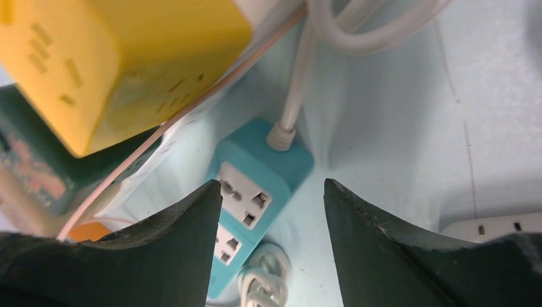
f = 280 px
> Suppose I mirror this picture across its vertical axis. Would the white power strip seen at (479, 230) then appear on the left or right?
left
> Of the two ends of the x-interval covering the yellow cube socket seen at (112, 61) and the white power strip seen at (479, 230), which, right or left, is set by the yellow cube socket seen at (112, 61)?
left
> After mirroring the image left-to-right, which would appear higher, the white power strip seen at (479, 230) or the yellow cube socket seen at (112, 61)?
the yellow cube socket
